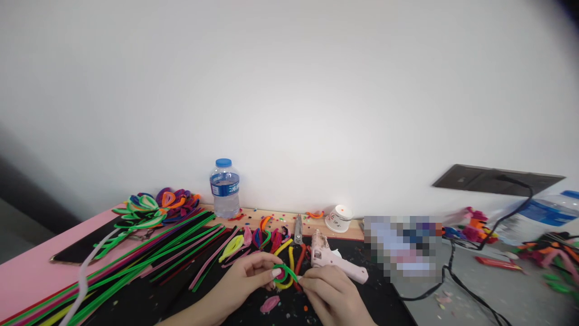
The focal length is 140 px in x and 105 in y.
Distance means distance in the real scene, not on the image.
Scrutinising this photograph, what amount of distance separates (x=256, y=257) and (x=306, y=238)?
152 mm

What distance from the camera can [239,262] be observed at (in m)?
0.25

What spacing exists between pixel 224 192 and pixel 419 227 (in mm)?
524

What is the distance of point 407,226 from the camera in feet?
1.35

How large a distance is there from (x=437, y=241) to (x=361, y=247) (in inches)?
7.27

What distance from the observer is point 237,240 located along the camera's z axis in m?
0.33

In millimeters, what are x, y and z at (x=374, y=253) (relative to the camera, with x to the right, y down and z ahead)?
(232, 328, 391)

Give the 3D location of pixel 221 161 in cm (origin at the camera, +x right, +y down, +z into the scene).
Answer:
(-14.4, -0.6, 30.2)

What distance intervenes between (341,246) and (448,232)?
1.056 ft

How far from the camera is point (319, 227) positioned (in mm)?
408

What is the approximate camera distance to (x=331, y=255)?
30.4cm

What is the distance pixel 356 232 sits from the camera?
406mm

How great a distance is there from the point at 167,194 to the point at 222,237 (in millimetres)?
225

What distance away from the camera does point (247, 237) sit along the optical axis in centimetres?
34.1

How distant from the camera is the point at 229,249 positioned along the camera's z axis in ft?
1.02

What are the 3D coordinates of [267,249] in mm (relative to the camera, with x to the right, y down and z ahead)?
(-50, 266, 332)

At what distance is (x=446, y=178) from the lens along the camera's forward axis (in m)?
0.34

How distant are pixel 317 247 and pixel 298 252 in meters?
0.05
